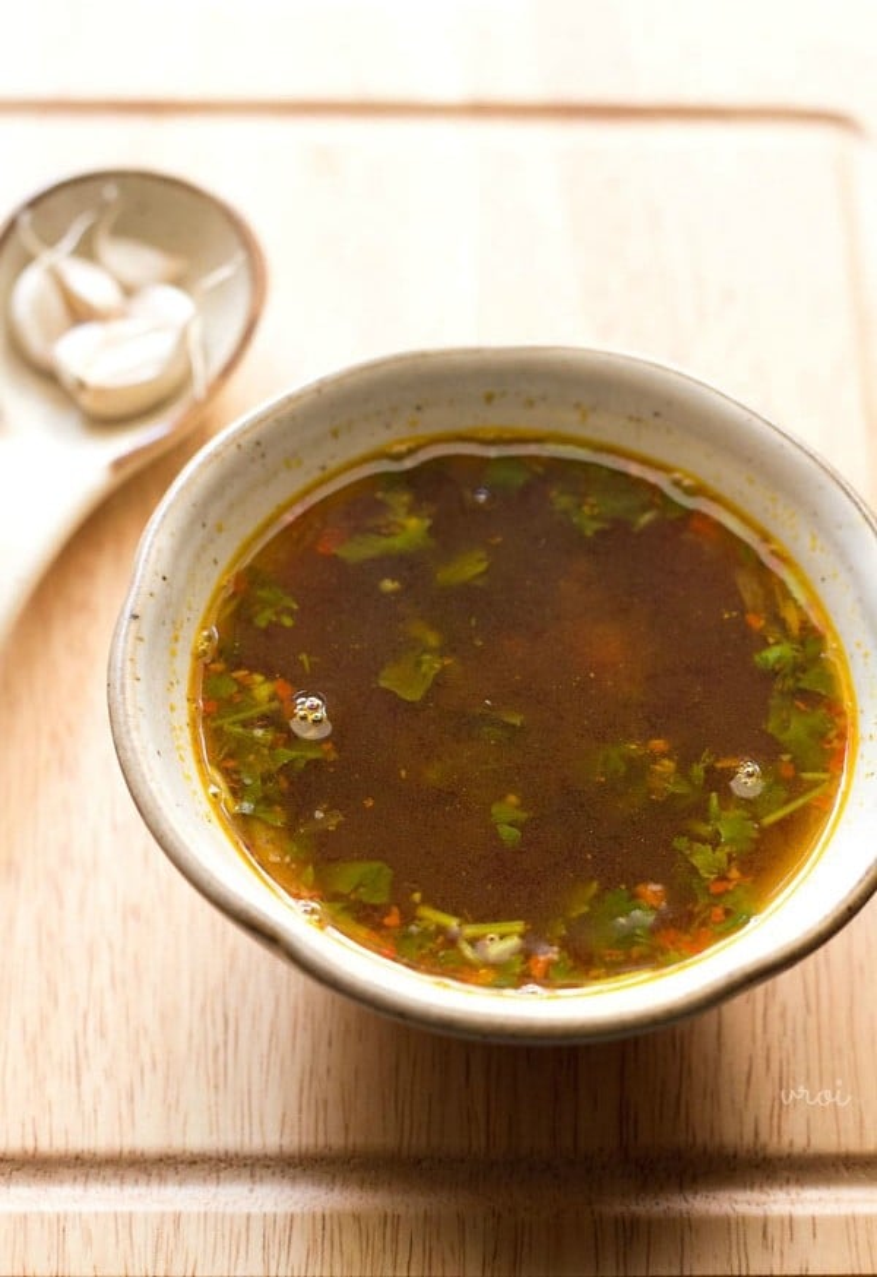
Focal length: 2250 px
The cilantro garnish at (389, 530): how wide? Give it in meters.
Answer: 0.010 m
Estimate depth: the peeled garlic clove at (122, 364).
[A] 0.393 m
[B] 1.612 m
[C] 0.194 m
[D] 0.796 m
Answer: A
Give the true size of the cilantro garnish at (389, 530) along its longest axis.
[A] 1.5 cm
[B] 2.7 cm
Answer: A
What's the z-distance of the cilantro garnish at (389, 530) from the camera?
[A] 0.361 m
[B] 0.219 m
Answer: A
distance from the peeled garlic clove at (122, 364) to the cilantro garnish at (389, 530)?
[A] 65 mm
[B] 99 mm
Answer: A
